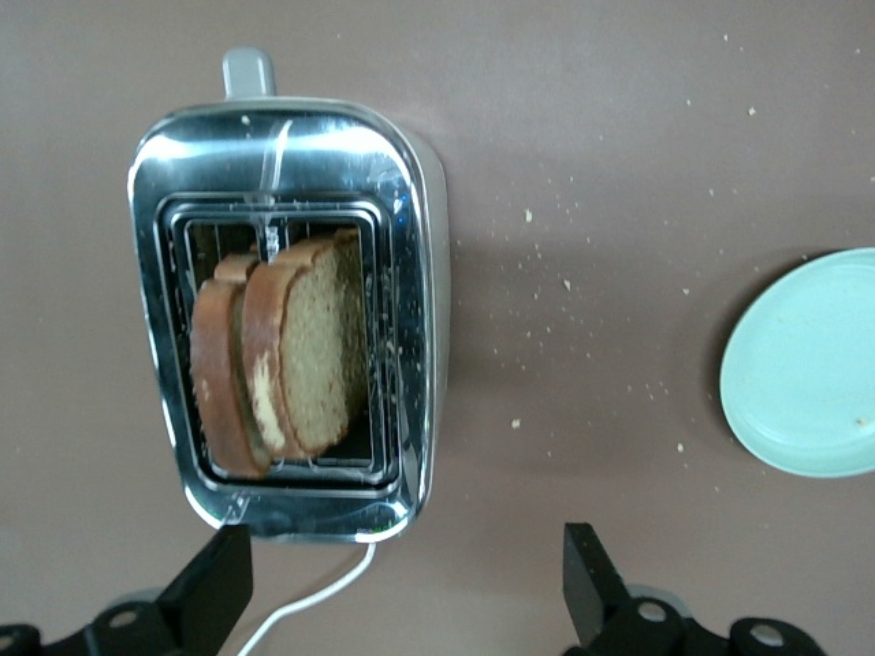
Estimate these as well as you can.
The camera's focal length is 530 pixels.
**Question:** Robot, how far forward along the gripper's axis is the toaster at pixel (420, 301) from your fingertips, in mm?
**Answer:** 108mm

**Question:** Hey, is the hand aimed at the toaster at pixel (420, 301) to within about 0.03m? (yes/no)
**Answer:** No

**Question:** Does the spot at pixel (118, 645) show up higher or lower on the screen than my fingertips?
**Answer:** Lower

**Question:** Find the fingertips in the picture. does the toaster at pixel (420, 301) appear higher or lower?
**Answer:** Higher

